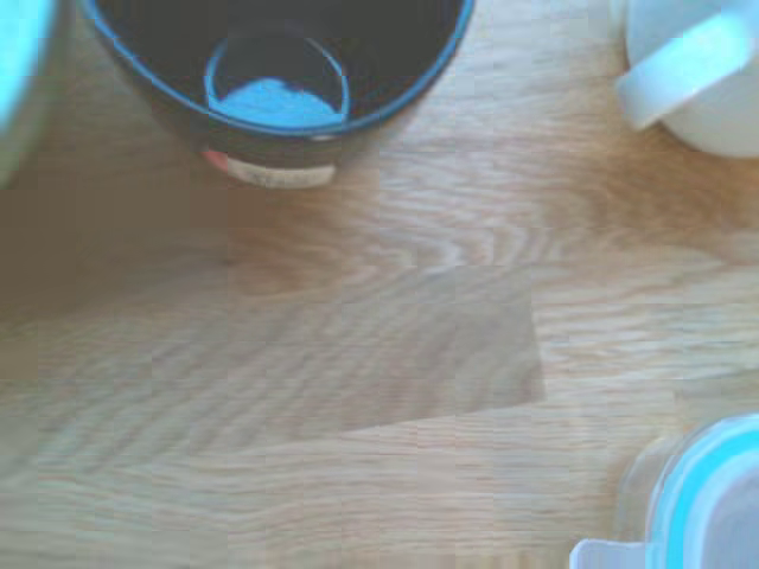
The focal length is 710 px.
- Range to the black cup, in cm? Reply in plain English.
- Its depth is about 24.7 centimetres.
